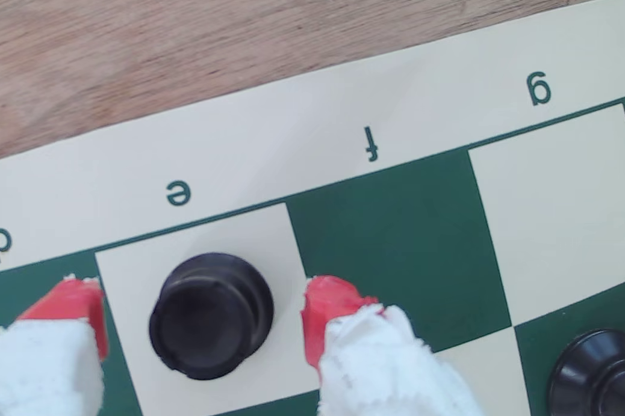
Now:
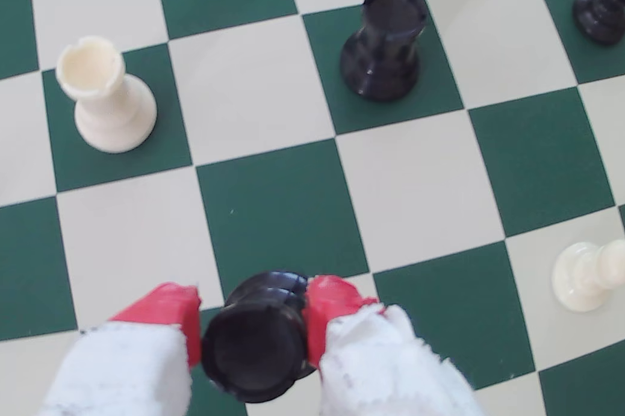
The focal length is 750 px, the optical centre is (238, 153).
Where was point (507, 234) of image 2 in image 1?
out of view
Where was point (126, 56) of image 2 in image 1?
out of view
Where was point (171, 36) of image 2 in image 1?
out of view
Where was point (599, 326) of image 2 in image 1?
out of view
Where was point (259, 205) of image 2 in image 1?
out of view
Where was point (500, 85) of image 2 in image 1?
out of view
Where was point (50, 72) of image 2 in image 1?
out of view
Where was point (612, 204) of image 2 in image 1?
out of view
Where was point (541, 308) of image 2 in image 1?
out of view
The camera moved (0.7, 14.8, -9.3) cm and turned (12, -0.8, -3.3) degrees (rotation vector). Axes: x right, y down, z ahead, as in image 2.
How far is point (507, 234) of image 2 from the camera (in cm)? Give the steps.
In image 1: out of view, so can't triangulate
Depth by eye ~ 18.4 cm
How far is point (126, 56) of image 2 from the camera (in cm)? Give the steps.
In image 1: out of view, so can't triangulate
Depth by eye ~ 20.5 cm
